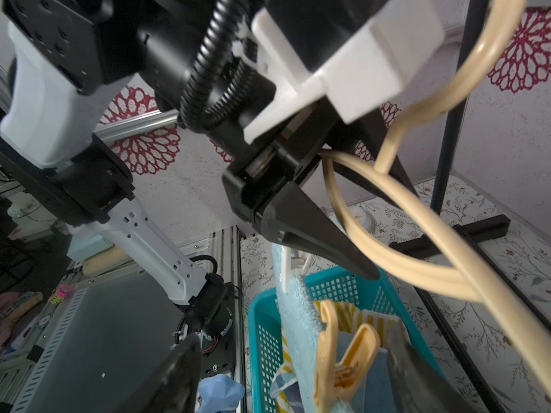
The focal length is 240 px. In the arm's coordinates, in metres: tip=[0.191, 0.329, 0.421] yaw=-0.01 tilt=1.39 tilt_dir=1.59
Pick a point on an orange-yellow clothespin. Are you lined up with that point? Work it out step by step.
Orange-yellow clothespin: pixel (357, 359)
Spot straight below the gripper: (315, 400)
Error right in the picture ≈ 0.024 m
Error up in the picture ≈ 0.013 m
Picture right, in the arm's axes = (cos(yaw), sin(yaw)) = (cos(-0.01), sin(-0.01)) = (1.000, -0.010)
Picture up, in the arm's axes = (-sin(yaw), cos(yaw)) = (0.010, 1.000)
Move = error right × picture right + error up × picture up = 0.024 × (1.000, -0.010) + 0.013 × (0.010, 1.000) = (0.024, 0.013) m
New position = tip + move = (0.191, 0.329) + (0.024, 0.013) = (0.215, 0.342) m
Length of the move = √(0.024² + 0.013²) = 0.027 m
Lined up (within 0.02 m)? 0.027 ≥ 0.02, so no
